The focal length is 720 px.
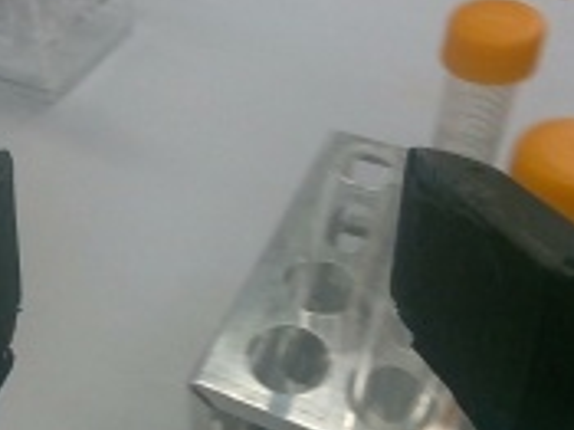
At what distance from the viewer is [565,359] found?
0.083 meters

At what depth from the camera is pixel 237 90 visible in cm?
36.7

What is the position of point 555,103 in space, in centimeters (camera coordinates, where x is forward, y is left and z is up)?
(37.4, -12.7, 5.4)

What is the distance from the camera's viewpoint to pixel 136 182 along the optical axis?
0.311 m

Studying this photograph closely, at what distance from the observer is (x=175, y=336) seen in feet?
0.836

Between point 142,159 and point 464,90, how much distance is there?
0.597 feet

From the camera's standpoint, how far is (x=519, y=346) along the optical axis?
0.278ft

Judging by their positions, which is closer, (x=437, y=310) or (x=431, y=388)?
(x=437, y=310)

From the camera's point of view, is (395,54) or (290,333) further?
(395,54)

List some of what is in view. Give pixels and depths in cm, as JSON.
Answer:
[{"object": "metal rack", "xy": [332, 372], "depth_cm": 16.2}]

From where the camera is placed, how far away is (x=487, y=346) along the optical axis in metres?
0.091

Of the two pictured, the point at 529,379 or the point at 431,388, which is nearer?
the point at 529,379

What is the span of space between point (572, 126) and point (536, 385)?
0.218 feet

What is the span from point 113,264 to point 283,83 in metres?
0.147

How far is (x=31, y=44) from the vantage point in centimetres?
33.4

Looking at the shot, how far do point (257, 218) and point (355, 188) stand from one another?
98 millimetres

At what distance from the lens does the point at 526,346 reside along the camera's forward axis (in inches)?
3.31

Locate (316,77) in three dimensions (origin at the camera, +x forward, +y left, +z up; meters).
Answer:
(0.380, -0.014, 0.072)
